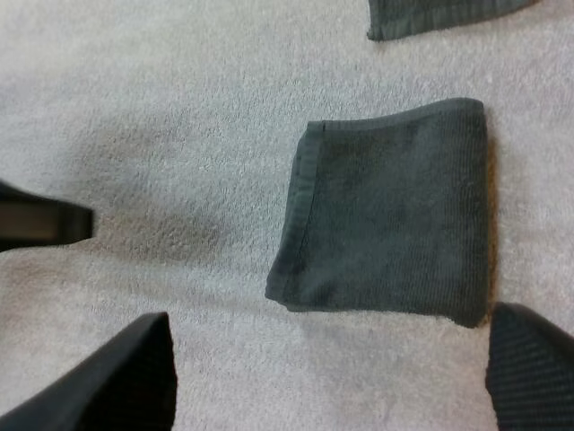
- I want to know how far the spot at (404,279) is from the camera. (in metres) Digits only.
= 0.376
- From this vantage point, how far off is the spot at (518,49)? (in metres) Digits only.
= 0.387
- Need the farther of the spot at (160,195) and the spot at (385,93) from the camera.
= spot at (160,195)
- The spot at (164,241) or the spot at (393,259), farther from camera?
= spot at (164,241)
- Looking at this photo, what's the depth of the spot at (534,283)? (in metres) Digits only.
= 0.341
